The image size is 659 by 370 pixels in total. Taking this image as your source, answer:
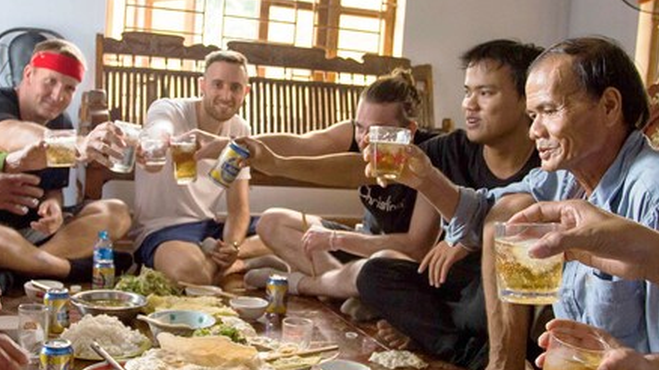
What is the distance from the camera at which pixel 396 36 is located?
808 cm

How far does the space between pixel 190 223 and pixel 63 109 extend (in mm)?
1084

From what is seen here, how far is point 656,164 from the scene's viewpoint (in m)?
2.62

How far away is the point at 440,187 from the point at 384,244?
0.96 m

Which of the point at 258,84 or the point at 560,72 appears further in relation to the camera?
the point at 258,84

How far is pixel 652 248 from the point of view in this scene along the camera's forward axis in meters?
1.71

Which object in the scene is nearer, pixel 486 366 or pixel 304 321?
pixel 486 366

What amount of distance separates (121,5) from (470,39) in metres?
3.38

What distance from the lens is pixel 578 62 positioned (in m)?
2.75

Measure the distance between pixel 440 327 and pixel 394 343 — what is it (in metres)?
0.22

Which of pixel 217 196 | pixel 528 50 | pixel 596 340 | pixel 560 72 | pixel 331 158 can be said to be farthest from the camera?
pixel 217 196

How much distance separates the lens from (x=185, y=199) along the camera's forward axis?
514 cm

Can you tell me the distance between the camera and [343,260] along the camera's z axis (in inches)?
203

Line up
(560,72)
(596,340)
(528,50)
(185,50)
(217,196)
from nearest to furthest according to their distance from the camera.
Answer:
(596,340)
(560,72)
(528,50)
(217,196)
(185,50)

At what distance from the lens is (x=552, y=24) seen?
8714 millimetres

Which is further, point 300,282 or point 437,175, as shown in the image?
point 300,282

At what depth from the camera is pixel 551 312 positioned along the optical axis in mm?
3233

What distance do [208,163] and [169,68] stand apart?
6.65 ft

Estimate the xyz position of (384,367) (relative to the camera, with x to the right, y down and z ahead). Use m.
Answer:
(0.22, 0.75, 3.31)

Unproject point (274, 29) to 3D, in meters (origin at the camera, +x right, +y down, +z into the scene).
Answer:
(-0.52, -1.40, 7.62)

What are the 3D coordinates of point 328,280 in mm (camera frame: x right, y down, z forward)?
(-9, 537, 4516)

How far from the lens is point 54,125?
17.0 ft

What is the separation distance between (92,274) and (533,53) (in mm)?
2610
